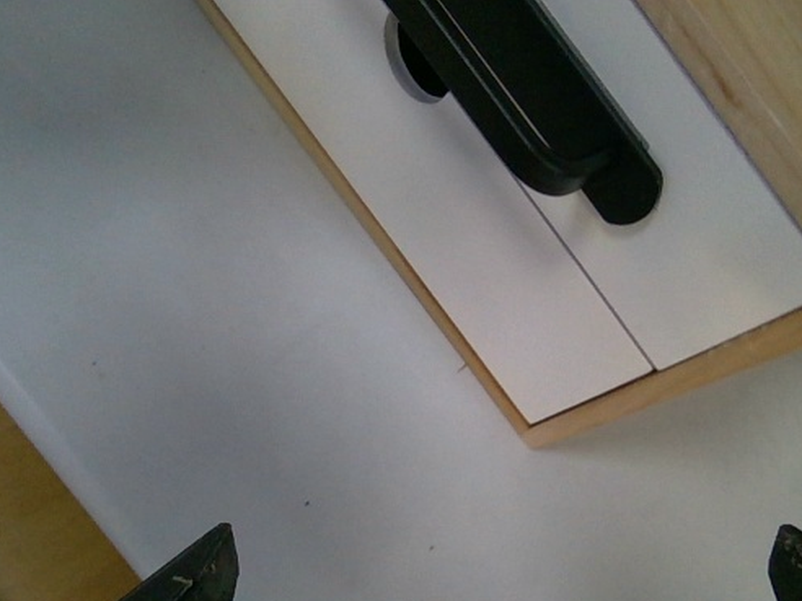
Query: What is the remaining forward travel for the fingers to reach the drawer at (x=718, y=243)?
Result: 13.3 cm ahead.
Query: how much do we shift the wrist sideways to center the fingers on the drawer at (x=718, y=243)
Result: My estimate is 8.3 cm to the right.
